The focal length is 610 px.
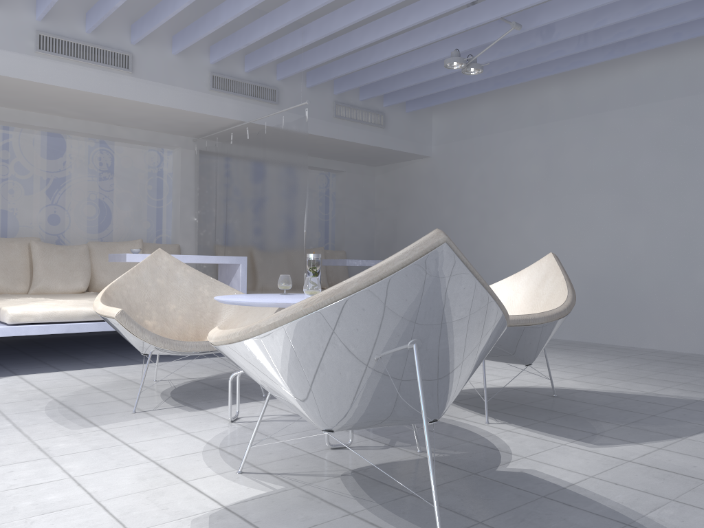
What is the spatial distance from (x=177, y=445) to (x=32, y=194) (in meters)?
4.24

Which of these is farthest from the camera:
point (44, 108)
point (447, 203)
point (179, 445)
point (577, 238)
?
point (447, 203)

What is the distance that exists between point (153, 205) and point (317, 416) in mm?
5154

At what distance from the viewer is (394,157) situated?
735cm

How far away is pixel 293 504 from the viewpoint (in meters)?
1.69

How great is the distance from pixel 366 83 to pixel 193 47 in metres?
1.64

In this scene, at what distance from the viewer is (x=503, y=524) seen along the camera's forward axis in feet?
5.19

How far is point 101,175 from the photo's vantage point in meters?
5.96

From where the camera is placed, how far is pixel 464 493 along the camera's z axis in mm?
1801

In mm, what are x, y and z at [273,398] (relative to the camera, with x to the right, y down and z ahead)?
(-393, 676, 3068)

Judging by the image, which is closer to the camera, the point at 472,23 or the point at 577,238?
the point at 472,23

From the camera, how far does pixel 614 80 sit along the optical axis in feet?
18.2

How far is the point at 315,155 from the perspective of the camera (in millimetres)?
7283

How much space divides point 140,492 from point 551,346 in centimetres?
431

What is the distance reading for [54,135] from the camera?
5687 mm

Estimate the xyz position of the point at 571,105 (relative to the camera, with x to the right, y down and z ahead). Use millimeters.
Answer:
(2120, -1529, 5884)

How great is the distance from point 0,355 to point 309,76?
145 inches

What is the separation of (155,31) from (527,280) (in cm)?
375

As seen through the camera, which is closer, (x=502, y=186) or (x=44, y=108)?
(x=44, y=108)

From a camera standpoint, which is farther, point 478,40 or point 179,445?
point 478,40

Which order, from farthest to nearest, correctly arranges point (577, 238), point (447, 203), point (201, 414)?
point (447, 203) → point (577, 238) → point (201, 414)

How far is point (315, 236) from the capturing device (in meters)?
7.64

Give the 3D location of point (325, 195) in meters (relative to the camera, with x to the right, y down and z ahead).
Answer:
(-0.34, -0.87, 7.75)
